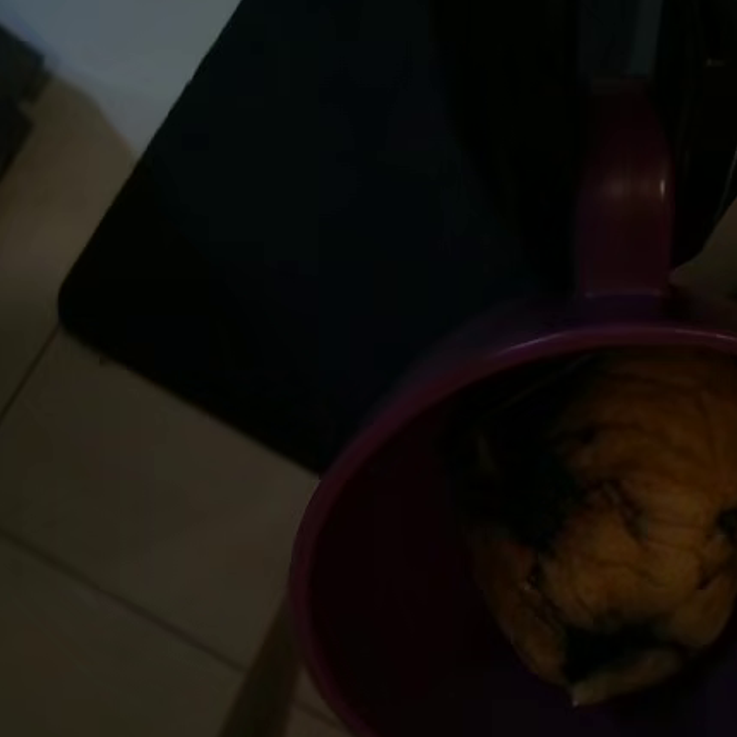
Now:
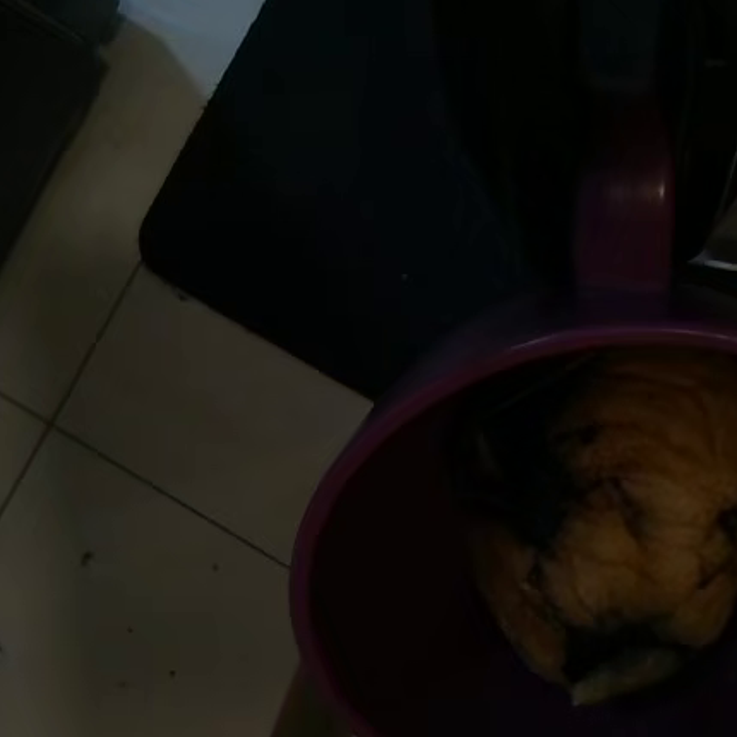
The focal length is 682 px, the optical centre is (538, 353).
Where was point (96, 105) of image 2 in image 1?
[18, 162]
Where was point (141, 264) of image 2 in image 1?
[58, 329]
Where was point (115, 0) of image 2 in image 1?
[40, 56]
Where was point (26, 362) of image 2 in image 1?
out of view
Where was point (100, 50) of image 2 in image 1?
[23, 106]
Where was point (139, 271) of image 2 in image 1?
[56, 337]
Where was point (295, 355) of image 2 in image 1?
[223, 421]
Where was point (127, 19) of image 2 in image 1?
[54, 76]
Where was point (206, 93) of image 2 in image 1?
[136, 152]
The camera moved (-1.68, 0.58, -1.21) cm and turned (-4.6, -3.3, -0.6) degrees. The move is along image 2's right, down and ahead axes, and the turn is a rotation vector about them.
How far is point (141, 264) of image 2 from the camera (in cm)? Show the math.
Match in image 1: (58, 329)
Lens distortion: small
Corrected for the turn = (58, 329) rotated by (4.6, 3.3, 0.6) degrees = (112, 271)
Disparity in x = 112 − 141 = -29 px
Pixels from centre = 112 − 538 = -426 px
Depth = (focal length × move right − pixels from centre × move ahead) / disparity = (682 × (-1.68) − (-426) × (-1.21)) / (-29) = (-1145.76 − 515.46) / (-29) = -1661.22 / (-29) = 57.3 cm
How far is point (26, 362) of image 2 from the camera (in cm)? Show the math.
Match in image 1: out of view, so can't triangulate
Depth ≈ 57.9 cm
